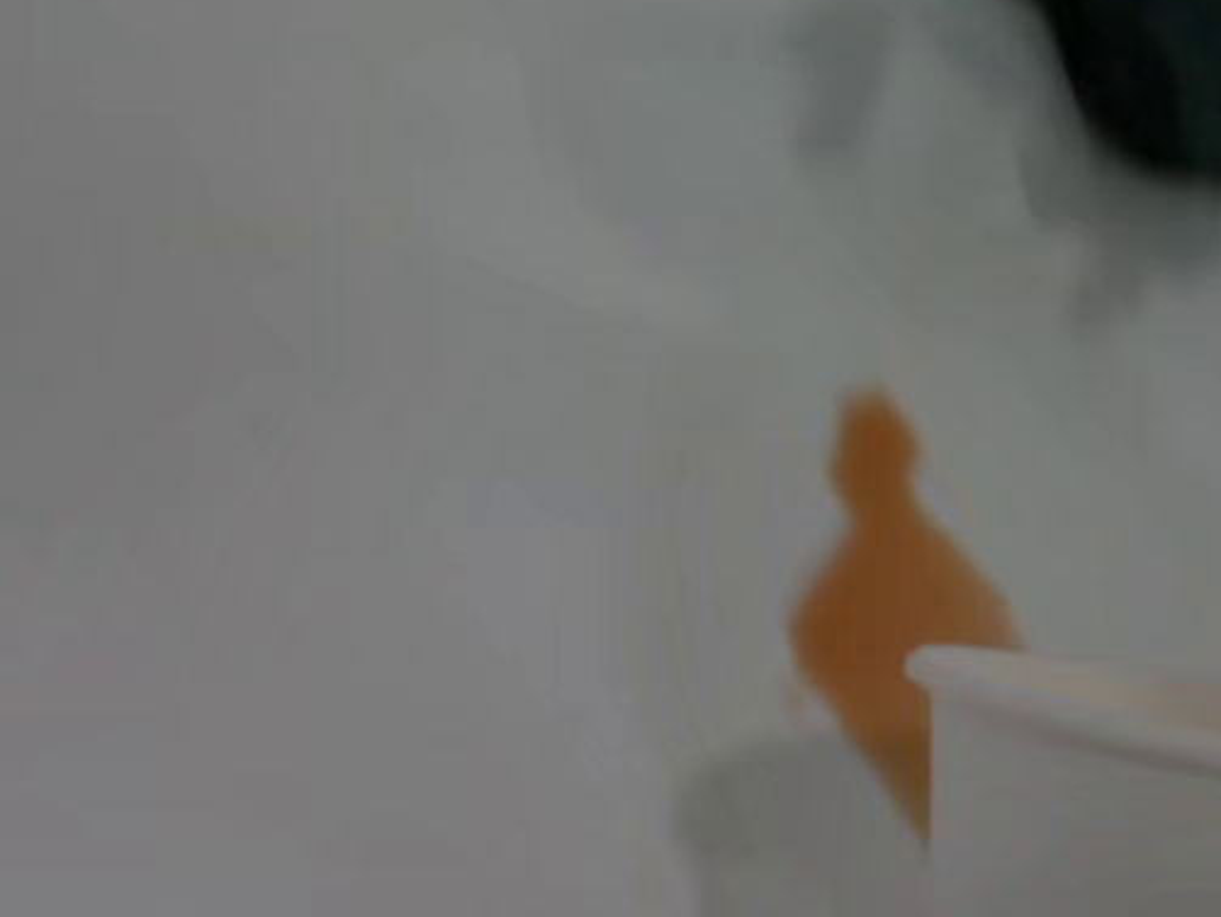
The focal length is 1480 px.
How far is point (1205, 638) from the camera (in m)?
0.283
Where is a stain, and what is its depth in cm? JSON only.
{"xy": [901, 589], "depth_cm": 28.4}
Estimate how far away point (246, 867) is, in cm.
25.2
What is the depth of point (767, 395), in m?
0.304
